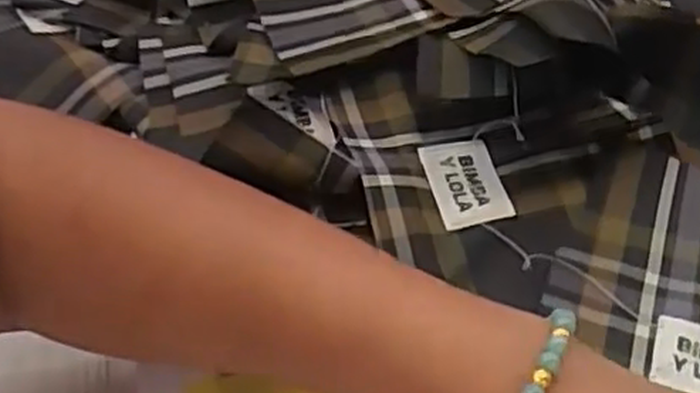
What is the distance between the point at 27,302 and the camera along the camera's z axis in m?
0.327

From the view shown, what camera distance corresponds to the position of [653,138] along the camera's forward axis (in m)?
0.425

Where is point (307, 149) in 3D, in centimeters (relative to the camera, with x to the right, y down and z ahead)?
(-1.9, -2.2, 40.4)

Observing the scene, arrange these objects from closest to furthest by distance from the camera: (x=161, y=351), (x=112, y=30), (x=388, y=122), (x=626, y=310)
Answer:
(x=161, y=351), (x=626, y=310), (x=388, y=122), (x=112, y=30)

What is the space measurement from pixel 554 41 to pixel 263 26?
16.4 centimetres

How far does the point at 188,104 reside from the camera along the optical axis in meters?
0.452

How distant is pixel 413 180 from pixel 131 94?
159 millimetres

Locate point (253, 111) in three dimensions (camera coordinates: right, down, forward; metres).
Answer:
(-0.044, -0.040, 0.414)

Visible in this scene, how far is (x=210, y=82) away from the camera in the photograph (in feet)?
1.479

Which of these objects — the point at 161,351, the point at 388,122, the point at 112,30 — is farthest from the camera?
the point at 112,30

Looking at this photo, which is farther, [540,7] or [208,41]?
[208,41]

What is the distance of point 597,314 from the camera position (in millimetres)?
371

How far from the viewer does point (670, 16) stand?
0.428 meters

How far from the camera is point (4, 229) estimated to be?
1.034 feet

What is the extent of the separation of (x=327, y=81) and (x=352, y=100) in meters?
0.017

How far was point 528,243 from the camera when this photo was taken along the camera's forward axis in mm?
393

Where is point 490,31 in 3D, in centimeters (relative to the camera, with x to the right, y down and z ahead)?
(7.0, -8.2, 42.2)

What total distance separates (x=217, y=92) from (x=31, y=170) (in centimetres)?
14.6

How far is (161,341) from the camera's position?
0.320 meters

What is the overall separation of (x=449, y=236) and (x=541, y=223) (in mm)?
45

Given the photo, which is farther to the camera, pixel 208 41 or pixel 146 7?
pixel 146 7

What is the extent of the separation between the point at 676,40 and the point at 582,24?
0.067 m

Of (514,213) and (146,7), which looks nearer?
(514,213)
